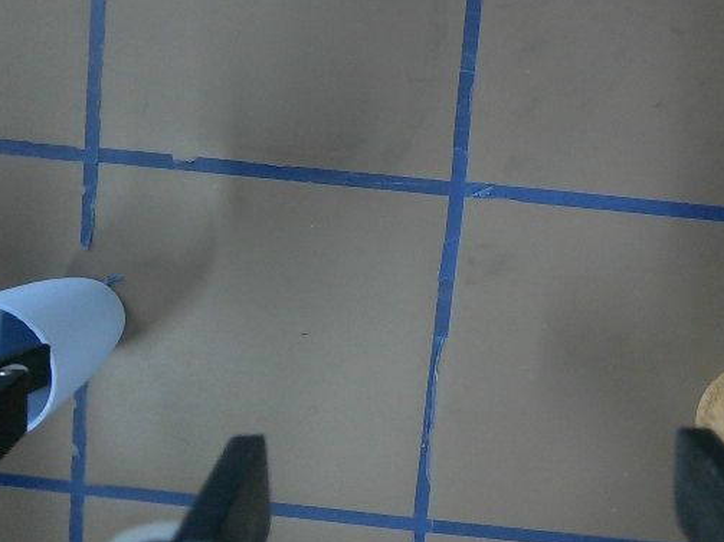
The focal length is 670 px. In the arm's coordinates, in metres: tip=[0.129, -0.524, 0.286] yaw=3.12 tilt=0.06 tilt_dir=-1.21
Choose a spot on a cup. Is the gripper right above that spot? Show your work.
Cup: at (74, 315)
Where the gripper would land: (447, 267)
Offset right in the picture ≈ -0.220 m
Offset up in the picture ≈ -0.015 m
Picture right, in the arm's axes = (cos(yaw), sin(yaw)) = (cos(3.12), sin(3.12)) = (-1.000, 0.022)
Picture up, in the arm's axes = (-sin(yaw), cos(yaw)) = (-0.022, -1.000)
Move = offset right · picture right + offset up · picture up = -0.220 · (-1.000, 0.022) + (-0.015) · (-0.022, -1.000) = (0.220, 0.010) m
Goal = tip + move = (0.129, -0.524) + (0.220, 0.010) = (0.349, -0.514) m
Distance to move = √(0.220² + 0.010²) = 0.220 m
Lined up (within 0.02 m)? 0.220 ≥ 0.02, so no
